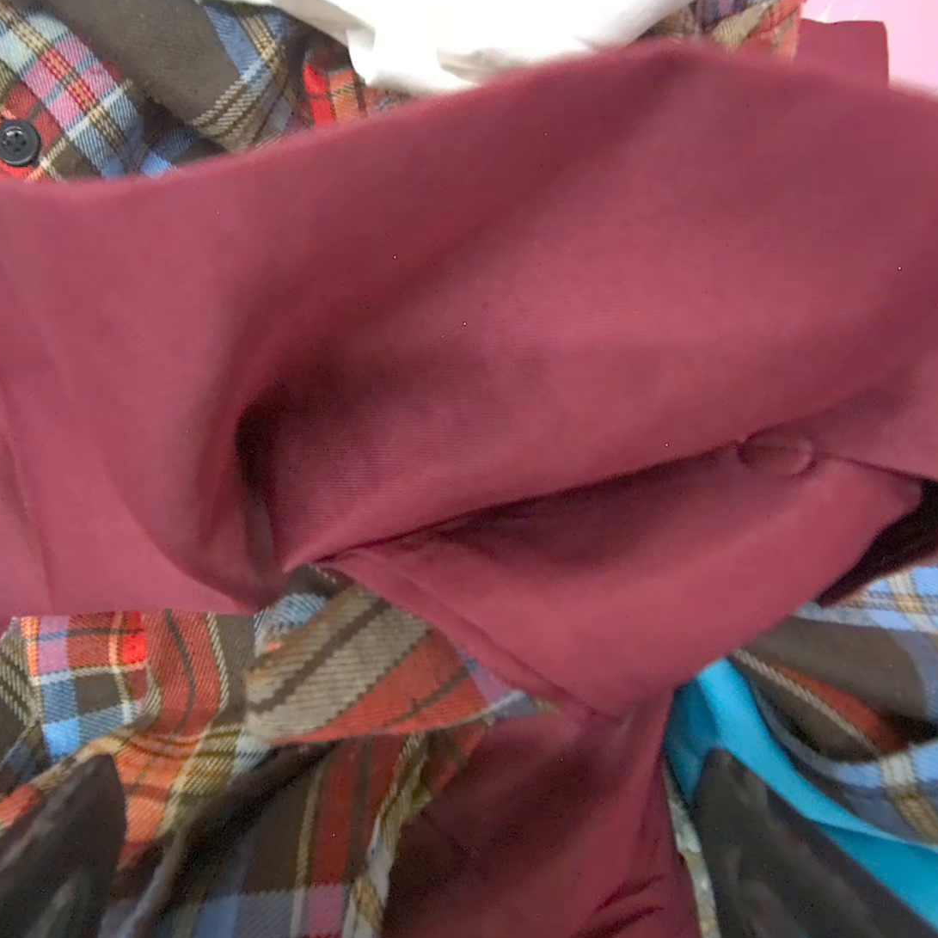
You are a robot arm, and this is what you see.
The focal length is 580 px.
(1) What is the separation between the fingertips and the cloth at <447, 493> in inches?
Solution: 1.8
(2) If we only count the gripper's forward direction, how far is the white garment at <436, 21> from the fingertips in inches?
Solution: 4.0
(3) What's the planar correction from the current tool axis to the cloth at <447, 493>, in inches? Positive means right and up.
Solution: +0.3, +1.7
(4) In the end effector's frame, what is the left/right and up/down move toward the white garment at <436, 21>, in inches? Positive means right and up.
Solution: +0.4, +4.4
